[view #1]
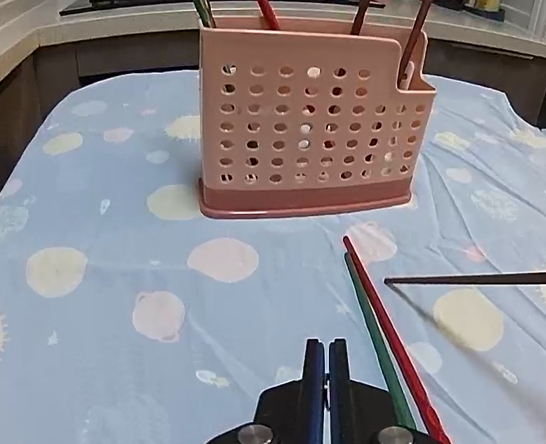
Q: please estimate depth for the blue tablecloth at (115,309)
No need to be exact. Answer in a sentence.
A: The z-distance from the camera to the blue tablecloth at (115,309) is 26 centimeters.
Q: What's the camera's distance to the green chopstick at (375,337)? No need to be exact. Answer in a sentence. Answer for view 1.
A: As far as I can tell, the green chopstick at (375,337) is 25 centimeters from the camera.
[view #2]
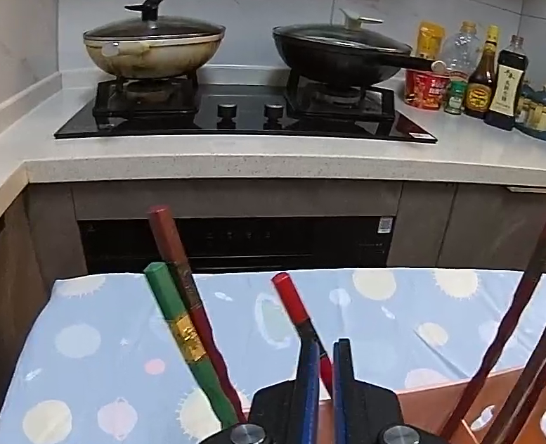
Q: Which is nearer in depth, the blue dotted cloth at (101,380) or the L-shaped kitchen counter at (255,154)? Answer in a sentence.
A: Comparing the blue dotted cloth at (101,380) and the L-shaped kitchen counter at (255,154), the smaller distance from the camera belongs to the blue dotted cloth.
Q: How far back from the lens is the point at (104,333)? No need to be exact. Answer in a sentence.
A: From the viewpoint of this photo, the point at (104,333) is 40 centimeters away.
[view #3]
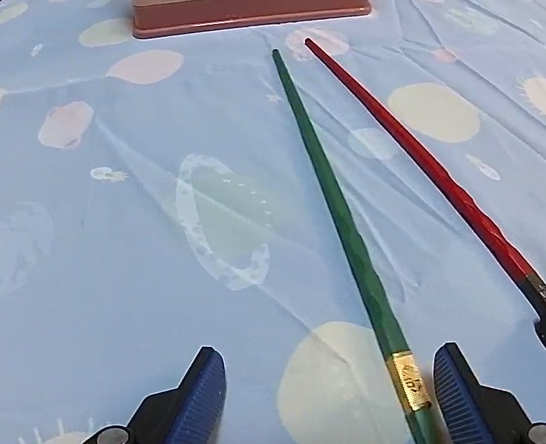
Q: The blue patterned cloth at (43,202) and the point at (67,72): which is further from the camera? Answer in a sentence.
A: Comparing the point at (67,72) and the blue patterned cloth at (43,202), the more distant object is the point at (67,72).
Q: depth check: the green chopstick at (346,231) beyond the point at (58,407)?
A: Yes
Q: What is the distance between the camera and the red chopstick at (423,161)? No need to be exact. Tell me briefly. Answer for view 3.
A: The red chopstick at (423,161) sits 19 centimeters from the camera.
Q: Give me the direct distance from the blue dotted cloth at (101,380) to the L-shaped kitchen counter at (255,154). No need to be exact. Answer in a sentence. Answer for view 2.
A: The distance from the blue dotted cloth at (101,380) to the L-shaped kitchen counter at (255,154) is 45 centimeters.
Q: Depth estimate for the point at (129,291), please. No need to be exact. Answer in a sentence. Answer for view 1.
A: The point at (129,291) appears at a camera distance of 27 centimeters.
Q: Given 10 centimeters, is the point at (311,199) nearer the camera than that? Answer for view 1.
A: No
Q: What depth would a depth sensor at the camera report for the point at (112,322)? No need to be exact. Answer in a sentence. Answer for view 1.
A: The range from the camera to the point at (112,322) is 25 centimeters.
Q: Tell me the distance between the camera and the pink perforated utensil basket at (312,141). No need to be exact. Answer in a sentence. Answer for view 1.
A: In camera coordinates, the pink perforated utensil basket at (312,141) has a depth of 32 centimeters.
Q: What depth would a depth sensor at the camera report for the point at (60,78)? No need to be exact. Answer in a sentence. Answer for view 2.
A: In camera coordinates, the point at (60,78) has a depth of 110 centimeters.
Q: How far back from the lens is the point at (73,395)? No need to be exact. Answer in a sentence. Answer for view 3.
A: The distance from the camera to the point at (73,395) is 12 centimeters.
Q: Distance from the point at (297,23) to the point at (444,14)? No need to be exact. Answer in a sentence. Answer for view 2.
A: The vector from the point at (444,14) to the point at (297,23) has a length of 47 centimeters.
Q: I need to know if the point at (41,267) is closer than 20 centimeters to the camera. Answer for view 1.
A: No
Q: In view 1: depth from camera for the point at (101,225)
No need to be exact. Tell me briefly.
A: The point at (101,225) sits 32 centimeters from the camera.
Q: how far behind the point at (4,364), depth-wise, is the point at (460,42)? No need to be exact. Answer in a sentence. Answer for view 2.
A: Compared with the point at (4,364), the point at (460,42) is farther from the lens by 60 centimeters.
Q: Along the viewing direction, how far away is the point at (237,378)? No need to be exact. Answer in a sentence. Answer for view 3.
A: Measured from the camera, the point at (237,378) is 13 centimeters away.
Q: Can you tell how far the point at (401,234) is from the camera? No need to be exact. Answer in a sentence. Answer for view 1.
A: Relative to the camera, the point at (401,234) sits at a depth of 34 centimeters.
